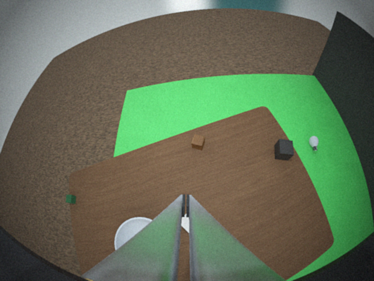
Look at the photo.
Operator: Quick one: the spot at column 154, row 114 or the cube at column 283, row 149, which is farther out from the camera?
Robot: The spot at column 154, row 114.
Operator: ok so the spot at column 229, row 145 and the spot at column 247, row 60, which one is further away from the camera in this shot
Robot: The spot at column 247, row 60.
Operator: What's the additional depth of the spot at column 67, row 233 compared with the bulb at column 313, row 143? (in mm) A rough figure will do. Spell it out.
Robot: Seven hundred fourteen millimetres.
